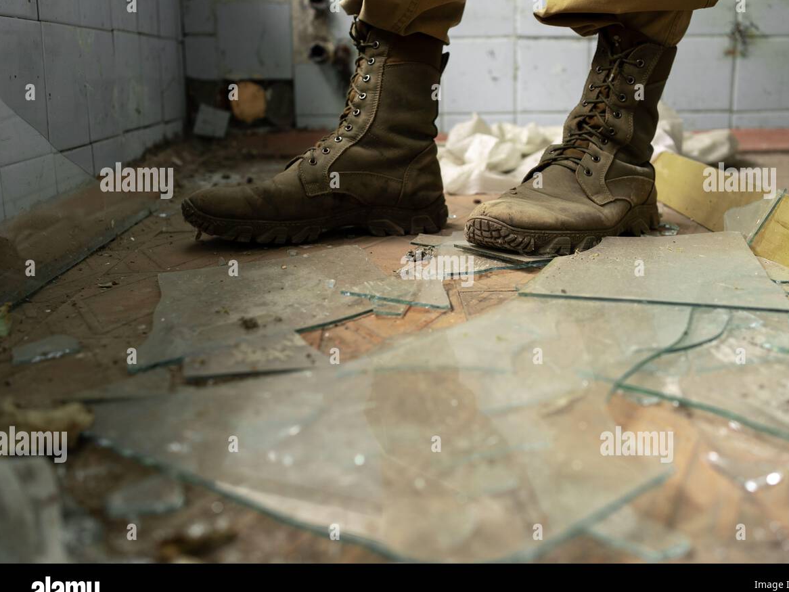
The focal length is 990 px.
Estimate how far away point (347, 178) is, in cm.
111.5
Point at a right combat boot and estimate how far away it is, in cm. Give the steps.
Position in the image: (351, 159)
Edges: (240, 241), (446, 59)
Size in pixels = √((446 - 240)² + (241 - 59)²) = 275 px
True size ≈ 31.0 cm
Depth = focal length × true size / size in pixels = 990 × 31.0 / 275 = 111.6 cm
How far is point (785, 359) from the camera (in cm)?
78.8
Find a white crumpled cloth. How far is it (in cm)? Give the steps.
Position in the image: (524, 147)
Edges: (437, 158), (733, 137)
Size in pixels = √((733 - 437)² + (158 - 137)²) = 297 px
True size ≈ 49.0 cm
Depth = focal length × true size / size in pixels = 990 × 49.0 / 297 = 163.3 cm
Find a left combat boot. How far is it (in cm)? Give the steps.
Position in the image: (589, 161)
Edges: (530, 252), (665, 47)
Size in pixels = √((665 - 530)² + (252 - 47)²) = 245 px
True size ≈ 26.9 cm
Depth = focal length × true size / size in pixels = 990 × 26.9 / 245 = 108.7 cm
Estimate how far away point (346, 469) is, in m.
0.668
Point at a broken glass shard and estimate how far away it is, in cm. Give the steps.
Position in the image: (427, 435)
Edges: (105, 444), (677, 337)
Size in pixels = √((677 - 105)² + (444 - 337)²) = 582 px
True size ≈ 40.7 cm
Depth = focal length × true size / size in pixels = 990 × 40.7 / 582 = 69.2 cm
